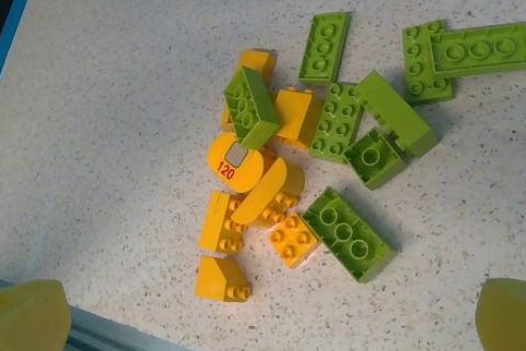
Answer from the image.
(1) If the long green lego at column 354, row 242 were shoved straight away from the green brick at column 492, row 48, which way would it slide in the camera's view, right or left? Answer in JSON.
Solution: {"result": "left"}
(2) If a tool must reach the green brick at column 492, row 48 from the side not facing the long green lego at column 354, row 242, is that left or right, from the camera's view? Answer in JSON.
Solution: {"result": "right"}
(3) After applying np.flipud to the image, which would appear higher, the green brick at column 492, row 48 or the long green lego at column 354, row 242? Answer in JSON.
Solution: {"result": "the long green lego"}
